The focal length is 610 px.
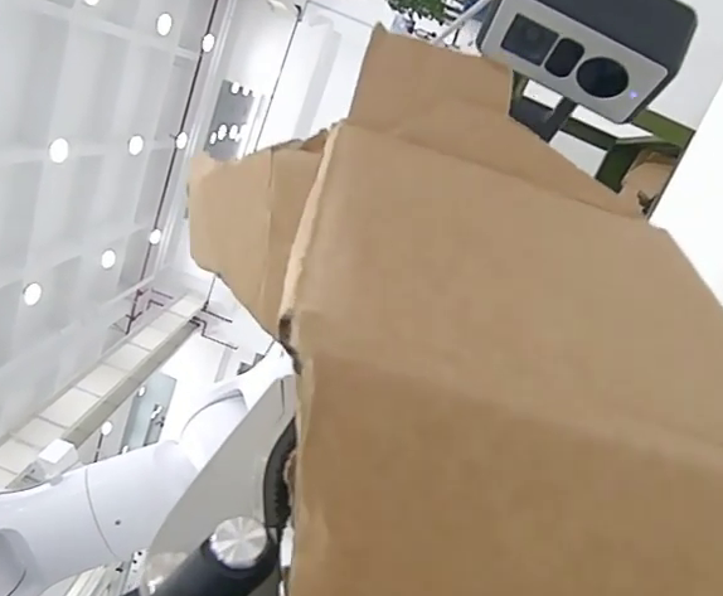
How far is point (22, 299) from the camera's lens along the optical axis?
5.091m

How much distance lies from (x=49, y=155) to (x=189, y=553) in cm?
559.0

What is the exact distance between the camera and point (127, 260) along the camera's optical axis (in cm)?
648.3

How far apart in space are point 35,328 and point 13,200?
50.66 inches

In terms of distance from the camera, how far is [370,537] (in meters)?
0.058

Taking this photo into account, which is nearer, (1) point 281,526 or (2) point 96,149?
(1) point 281,526

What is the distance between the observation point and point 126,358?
6.061 metres

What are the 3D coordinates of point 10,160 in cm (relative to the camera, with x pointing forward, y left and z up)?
(449.8, 267.1, 105.0)

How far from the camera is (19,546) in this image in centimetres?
46.0

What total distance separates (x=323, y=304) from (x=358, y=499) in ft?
0.079

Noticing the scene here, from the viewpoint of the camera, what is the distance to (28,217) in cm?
489.0

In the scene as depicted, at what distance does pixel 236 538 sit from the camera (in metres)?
0.080

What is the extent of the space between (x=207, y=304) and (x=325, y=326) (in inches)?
257.84

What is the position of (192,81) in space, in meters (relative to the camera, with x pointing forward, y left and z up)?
(6.684, 1.871, 2.349)

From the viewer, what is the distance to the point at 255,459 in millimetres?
97

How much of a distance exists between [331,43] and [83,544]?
21.148 ft

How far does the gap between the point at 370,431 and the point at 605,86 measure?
0.200 meters

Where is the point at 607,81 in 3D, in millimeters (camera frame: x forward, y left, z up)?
(219, -85, 76)

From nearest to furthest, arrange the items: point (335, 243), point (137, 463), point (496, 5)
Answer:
1. point (335, 243)
2. point (496, 5)
3. point (137, 463)

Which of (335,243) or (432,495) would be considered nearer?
(432,495)

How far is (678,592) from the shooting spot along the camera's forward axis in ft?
0.198

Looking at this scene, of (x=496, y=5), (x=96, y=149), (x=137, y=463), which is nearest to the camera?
(x=496, y=5)
